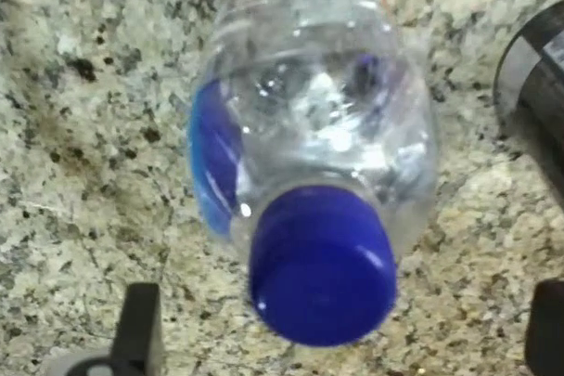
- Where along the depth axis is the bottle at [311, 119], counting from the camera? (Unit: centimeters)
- 15.5 cm
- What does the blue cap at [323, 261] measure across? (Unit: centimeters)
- 2.9 cm
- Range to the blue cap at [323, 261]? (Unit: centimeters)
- 13.2 cm
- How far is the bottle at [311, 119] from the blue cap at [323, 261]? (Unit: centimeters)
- 3.9 cm
